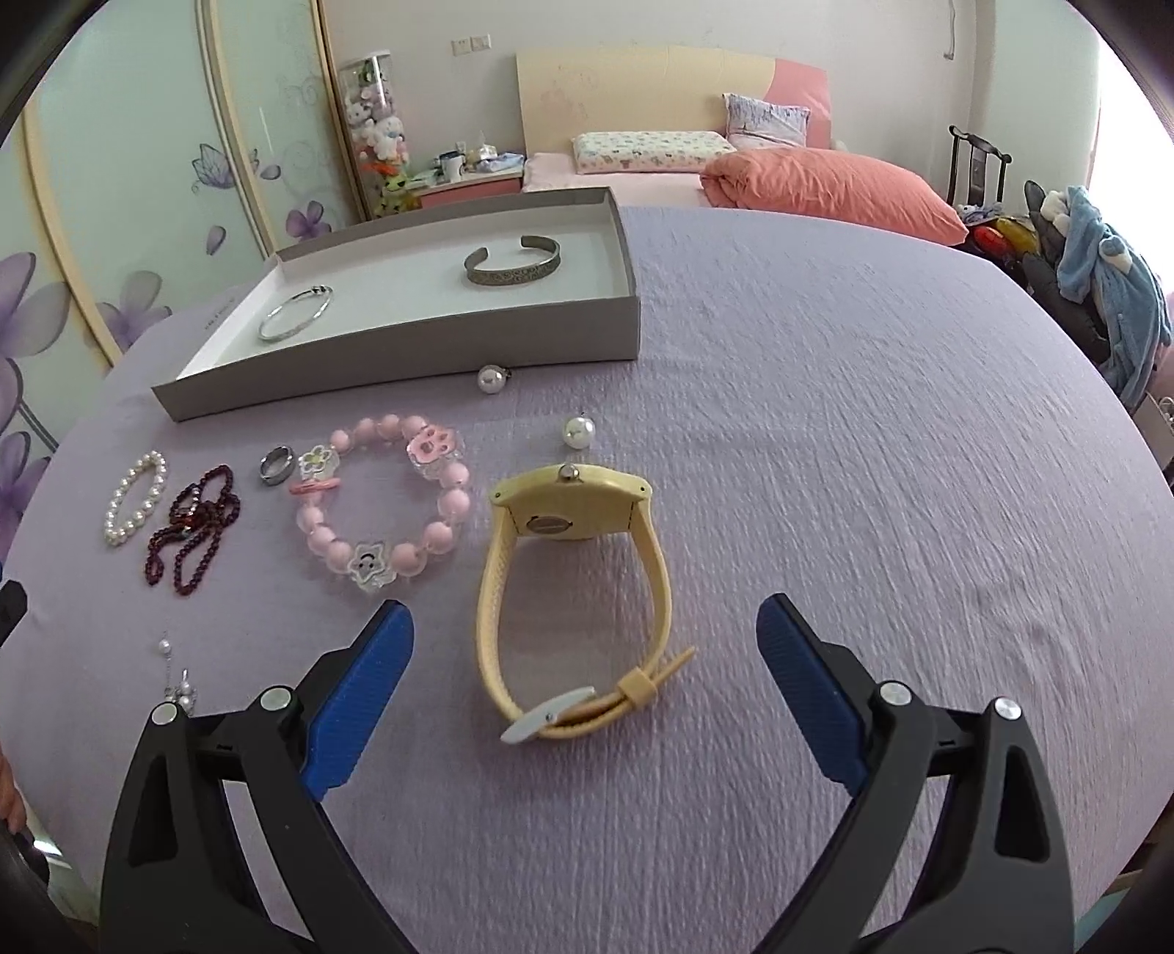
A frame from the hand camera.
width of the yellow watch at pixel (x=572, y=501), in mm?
52 millimetres
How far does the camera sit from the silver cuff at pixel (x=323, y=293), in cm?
30.0 centimetres
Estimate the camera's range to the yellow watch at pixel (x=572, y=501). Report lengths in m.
0.125 metres
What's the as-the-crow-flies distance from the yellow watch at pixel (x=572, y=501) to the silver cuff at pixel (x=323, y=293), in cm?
31.3 centimetres
